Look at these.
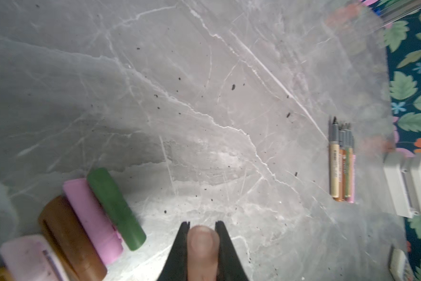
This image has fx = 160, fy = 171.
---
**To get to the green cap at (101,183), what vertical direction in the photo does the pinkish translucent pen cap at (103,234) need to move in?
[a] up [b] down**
[a]

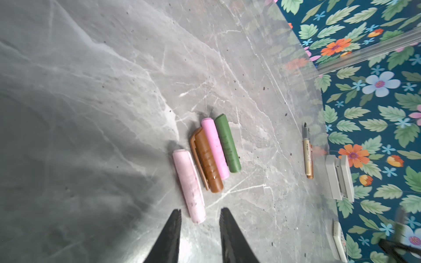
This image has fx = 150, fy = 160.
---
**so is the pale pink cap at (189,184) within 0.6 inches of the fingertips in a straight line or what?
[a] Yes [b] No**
[b]

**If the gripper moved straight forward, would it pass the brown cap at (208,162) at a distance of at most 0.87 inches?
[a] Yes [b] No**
[a]

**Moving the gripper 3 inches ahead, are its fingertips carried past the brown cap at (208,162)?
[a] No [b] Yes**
[b]

